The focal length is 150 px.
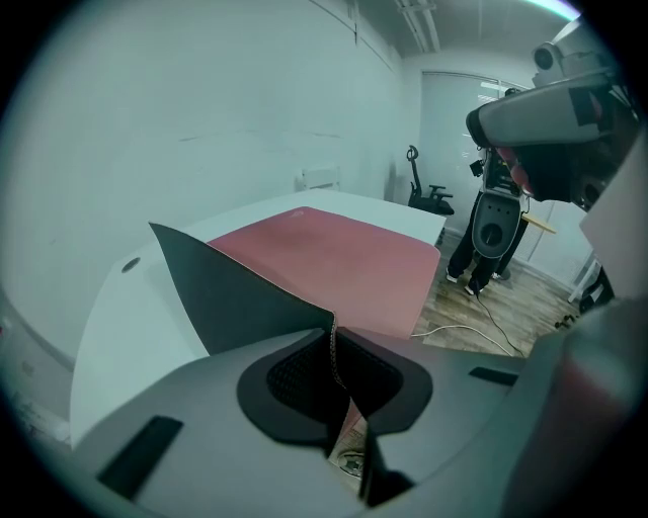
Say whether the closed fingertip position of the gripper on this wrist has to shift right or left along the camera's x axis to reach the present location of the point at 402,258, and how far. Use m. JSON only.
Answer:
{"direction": "right", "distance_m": 0.116}

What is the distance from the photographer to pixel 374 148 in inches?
52.81

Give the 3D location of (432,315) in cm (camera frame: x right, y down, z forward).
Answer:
(76.0, 40.8, 92.0)

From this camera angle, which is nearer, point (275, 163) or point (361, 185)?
point (275, 163)

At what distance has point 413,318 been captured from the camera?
0.474 ft

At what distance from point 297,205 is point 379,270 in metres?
0.378

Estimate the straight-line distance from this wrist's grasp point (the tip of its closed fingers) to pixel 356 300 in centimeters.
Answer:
6.6

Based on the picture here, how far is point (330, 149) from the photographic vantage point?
0.931m

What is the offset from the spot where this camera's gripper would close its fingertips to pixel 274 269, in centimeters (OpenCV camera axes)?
(-8.3, -3.6, 11.1)

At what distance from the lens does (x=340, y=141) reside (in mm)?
970

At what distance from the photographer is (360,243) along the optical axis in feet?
0.898

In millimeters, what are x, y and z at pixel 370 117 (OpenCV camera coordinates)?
(416, -1309, 1105)

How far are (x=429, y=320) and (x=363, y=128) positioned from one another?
163.6 centimetres

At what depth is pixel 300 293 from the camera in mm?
180

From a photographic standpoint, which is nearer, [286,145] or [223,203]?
[223,203]

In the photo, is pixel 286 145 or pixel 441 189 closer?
pixel 286 145

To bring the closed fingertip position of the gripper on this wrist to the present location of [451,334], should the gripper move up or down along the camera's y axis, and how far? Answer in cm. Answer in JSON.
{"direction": "down", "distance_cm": 45.3}

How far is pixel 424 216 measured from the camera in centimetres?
40.3

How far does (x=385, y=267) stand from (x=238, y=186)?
70.7 centimetres

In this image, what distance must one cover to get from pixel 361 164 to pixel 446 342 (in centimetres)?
156.6

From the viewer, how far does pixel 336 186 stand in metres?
1.063

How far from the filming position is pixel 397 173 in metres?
2.108

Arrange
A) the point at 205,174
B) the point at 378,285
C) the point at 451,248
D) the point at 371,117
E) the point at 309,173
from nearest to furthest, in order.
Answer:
1. the point at 378,285
2. the point at 205,174
3. the point at 309,173
4. the point at 371,117
5. the point at 451,248

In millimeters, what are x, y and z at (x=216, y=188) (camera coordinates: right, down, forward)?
(-461, -292, 535)

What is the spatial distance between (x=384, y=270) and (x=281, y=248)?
175mm

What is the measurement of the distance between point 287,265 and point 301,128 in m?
0.886

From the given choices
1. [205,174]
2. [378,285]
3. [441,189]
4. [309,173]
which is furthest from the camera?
[441,189]
